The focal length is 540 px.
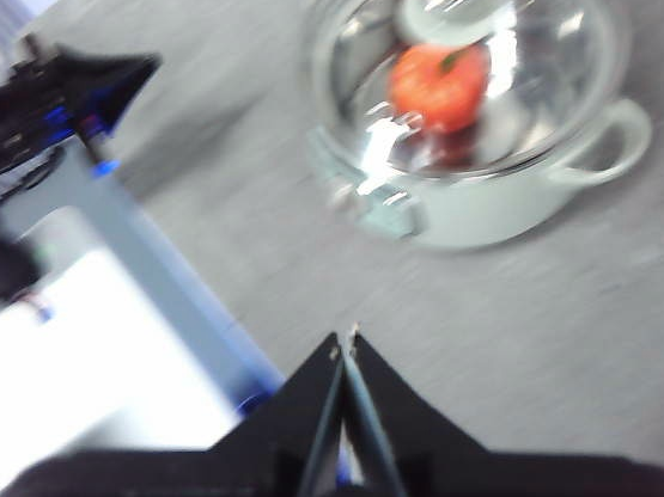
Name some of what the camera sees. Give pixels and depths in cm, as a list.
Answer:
- orange-red pumpkin [437, 86]: 43.2 cm
- pot [480, 214]: 40.5 cm
- lid [550, 29]: 45.4 cm

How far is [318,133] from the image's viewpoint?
16.57 inches

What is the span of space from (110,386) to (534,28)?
1.638 feet

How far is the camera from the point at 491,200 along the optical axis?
0.39 m

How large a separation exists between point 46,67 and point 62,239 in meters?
0.22

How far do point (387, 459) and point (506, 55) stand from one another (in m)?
0.49

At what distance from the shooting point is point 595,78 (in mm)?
381

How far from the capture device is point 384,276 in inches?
19.57

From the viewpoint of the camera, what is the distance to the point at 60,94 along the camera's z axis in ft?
1.42

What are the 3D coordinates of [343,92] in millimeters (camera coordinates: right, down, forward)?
(11, -144, 493)

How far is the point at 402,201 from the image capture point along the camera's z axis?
0.40m

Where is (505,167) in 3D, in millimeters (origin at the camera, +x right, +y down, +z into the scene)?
(118, -55, 364)

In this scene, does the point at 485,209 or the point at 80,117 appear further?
the point at 80,117

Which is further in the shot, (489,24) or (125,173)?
(125,173)

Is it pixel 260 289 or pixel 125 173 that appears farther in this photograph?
pixel 125 173

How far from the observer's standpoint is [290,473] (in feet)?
0.21

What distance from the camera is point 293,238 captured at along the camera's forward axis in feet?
1.75

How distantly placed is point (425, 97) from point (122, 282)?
0.35m
